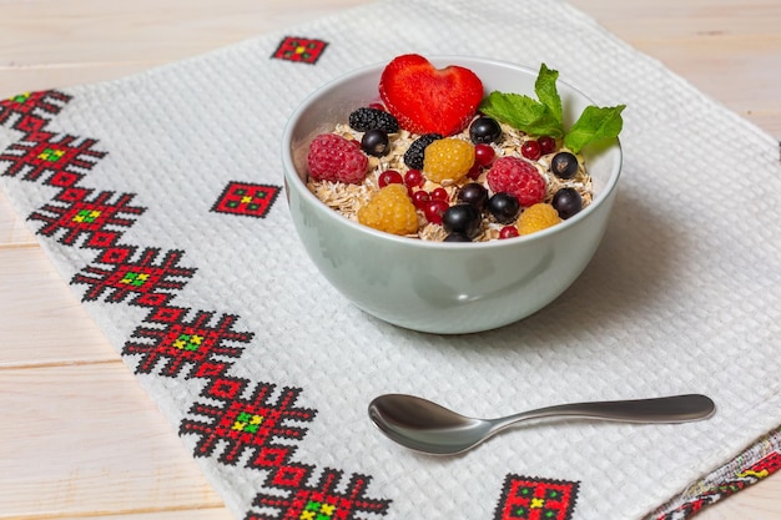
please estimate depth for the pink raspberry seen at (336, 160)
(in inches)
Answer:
25.4
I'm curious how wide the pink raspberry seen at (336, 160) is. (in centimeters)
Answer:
1.8
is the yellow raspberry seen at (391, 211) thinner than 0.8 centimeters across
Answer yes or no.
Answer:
No
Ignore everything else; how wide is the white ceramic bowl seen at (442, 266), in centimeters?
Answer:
12.4
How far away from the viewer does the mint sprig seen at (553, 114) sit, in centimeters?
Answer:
66.3
